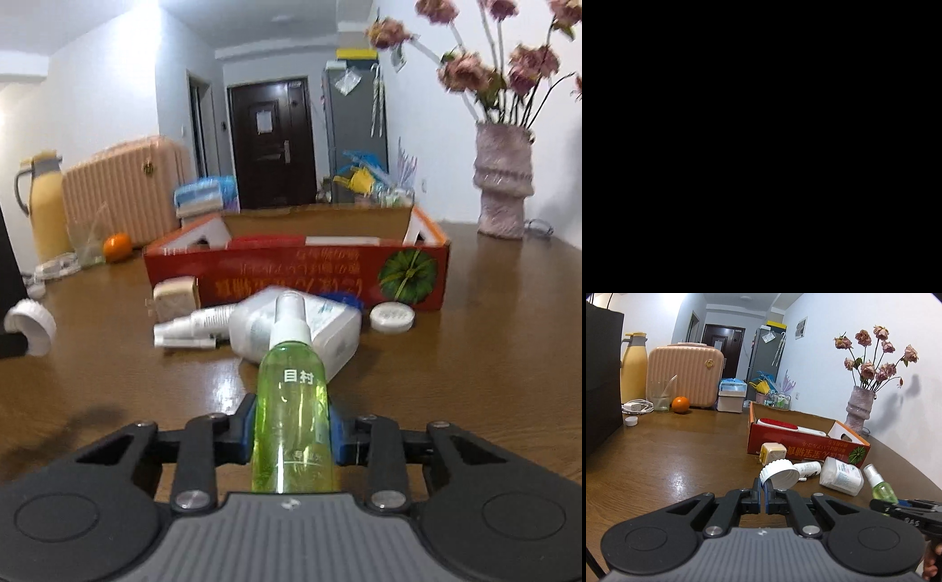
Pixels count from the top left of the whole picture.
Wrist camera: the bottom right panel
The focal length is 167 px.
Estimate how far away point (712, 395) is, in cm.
58.1
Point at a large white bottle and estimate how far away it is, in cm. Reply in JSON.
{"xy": [840, 476], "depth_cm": 27.5}
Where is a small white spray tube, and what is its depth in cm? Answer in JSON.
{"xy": [808, 467], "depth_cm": 30.3}
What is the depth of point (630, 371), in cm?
45.3
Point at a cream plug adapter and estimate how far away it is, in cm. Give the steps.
Location: (772, 453)
Endpoints: (759, 456), (785, 446)
Apparent span = sqrt((785 - 759)**2 + (456 - 446)**2) = 28 px
Physical span ~ 5.5 cm
Distance = focal length * physical span / apparent span = 167 * 5.5 / 28 = 32.8 cm
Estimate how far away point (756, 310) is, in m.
3.48
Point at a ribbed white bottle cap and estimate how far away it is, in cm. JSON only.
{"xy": [779, 474], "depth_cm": 14.5}
